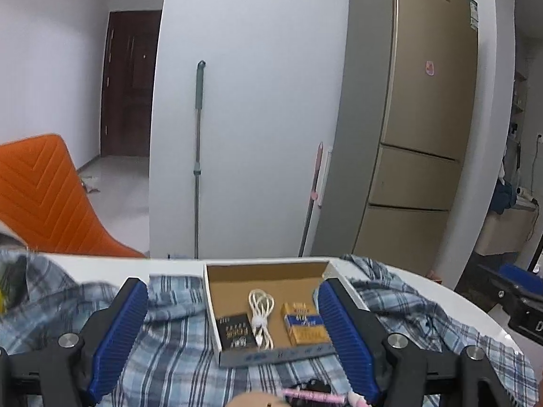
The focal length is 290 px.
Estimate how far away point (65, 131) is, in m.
2.75
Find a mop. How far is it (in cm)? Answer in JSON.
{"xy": [197, 164], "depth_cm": 145.0}
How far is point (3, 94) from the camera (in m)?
1.53
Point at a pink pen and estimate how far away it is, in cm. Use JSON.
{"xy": [314, 395], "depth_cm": 26.5}
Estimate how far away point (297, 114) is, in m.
1.42
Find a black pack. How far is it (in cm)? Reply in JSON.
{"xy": [234, 331], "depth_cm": 36.8}
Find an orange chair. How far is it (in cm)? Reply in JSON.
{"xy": [45, 199], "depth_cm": 78.9}
